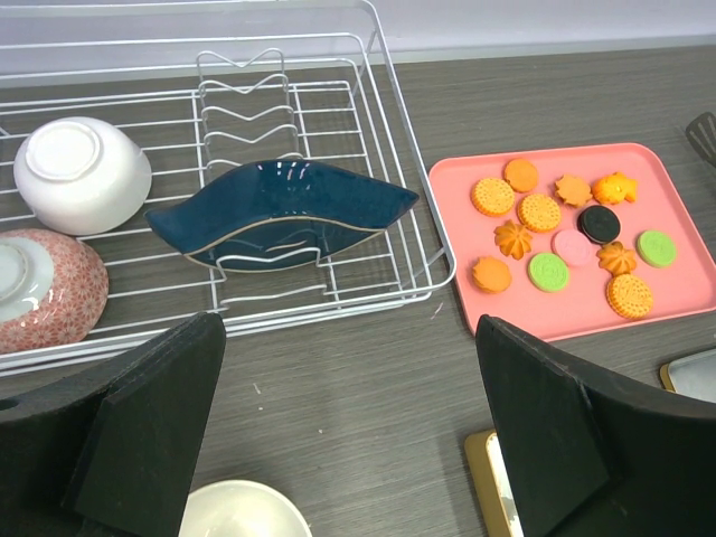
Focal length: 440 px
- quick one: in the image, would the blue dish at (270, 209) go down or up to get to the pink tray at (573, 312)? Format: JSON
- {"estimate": "down"}
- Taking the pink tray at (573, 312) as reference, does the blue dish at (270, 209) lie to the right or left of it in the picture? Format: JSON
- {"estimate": "left"}
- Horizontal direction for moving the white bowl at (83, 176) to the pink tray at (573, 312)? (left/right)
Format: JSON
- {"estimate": "right"}
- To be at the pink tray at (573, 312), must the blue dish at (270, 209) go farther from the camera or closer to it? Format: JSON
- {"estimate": "farther"}
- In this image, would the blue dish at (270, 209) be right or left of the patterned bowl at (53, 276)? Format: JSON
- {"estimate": "right"}
